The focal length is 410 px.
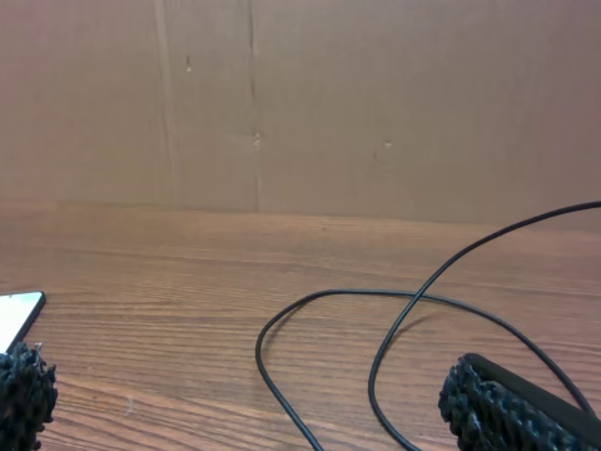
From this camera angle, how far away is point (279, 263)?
50.6 centimetres

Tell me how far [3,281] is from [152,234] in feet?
0.646

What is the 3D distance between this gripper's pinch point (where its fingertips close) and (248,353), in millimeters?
282

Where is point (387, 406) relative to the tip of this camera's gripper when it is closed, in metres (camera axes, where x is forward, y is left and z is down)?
(0.221, -0.075, 0.102)

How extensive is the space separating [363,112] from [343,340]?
1.083ft

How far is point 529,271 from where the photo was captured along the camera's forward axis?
49.2 centimetres

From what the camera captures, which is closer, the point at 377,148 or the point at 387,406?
the point at 387,406

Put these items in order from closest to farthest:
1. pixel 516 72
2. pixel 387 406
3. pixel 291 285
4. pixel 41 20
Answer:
pixel 387 406
pixel 291 285
pixel 516 72
pixel 41 20

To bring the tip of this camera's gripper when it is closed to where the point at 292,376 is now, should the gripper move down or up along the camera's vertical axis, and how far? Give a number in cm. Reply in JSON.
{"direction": "down", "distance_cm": 9.1}

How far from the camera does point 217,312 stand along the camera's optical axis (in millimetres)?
415

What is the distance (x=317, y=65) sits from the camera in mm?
560

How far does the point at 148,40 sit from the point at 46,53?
181mm

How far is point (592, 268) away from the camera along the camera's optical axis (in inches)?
19.62

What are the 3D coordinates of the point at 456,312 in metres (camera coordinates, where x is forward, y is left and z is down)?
(0.421, -0.153, 0.086)

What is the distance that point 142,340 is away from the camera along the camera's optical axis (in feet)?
1.228

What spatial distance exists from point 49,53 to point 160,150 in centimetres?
23.3

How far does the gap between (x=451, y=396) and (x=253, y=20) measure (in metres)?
0.560

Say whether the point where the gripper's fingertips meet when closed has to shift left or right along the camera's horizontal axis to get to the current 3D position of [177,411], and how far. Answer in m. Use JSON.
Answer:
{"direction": "left", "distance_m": 0.085}

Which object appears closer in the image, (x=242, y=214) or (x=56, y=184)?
(x=242, y=214)

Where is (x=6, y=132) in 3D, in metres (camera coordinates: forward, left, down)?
(0.668, 0.523, -0.167)

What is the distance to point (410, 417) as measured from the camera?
306 millimetres

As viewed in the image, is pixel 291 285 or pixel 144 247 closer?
pixel 291 285

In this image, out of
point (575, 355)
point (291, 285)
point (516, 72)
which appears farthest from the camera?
point (516, 72)

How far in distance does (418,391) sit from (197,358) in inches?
7.31

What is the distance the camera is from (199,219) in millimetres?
628

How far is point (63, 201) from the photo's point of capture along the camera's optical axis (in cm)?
70.7

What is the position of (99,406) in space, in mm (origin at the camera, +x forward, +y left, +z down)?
(304, 158, 143)
